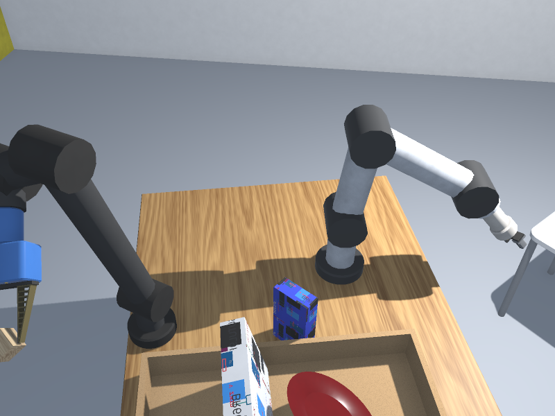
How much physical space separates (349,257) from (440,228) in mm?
1375

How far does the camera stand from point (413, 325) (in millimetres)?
1277

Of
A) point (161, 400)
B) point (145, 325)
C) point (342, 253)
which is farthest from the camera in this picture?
point (342, 253)

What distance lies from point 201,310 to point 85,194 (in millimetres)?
546

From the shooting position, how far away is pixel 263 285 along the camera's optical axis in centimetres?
137.0

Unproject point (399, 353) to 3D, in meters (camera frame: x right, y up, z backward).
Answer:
(0.281, -0.335, -1.214)

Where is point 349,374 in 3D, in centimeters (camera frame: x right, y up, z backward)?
(16.1, -37.0, -117.1)

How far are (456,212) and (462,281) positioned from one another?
1.549ft

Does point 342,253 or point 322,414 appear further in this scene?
point 342,253

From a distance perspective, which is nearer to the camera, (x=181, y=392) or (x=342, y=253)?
(x=181, y=392)

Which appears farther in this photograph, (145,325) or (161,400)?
(145,325)

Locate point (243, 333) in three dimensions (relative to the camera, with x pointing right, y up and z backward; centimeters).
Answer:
(-6.4, -24.1, -100.9)

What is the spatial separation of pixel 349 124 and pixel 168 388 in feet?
2.28

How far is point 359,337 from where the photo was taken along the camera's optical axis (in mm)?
1160

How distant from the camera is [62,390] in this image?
190.2cm

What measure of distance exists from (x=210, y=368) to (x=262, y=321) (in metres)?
0.18

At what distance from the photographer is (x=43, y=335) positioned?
2.08 metres

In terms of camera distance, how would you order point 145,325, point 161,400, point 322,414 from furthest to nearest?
point 145,325 → point 161,400 → point 322,414

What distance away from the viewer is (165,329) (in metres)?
1.22

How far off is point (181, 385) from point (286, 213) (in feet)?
2.04

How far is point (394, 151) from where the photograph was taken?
111.4cm

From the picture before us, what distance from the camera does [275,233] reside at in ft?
4.99

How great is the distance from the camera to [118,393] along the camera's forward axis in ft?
6.21
